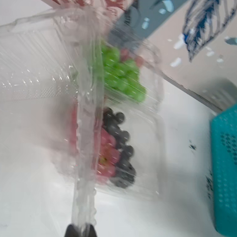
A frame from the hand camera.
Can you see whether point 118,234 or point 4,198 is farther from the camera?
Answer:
Point 118,234.
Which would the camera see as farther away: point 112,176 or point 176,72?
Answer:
Point 176,72.
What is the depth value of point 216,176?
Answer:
548 mm.
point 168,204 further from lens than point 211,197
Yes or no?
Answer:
No.
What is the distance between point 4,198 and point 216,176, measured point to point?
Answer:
487 mm.
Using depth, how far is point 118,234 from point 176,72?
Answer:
423 mm.
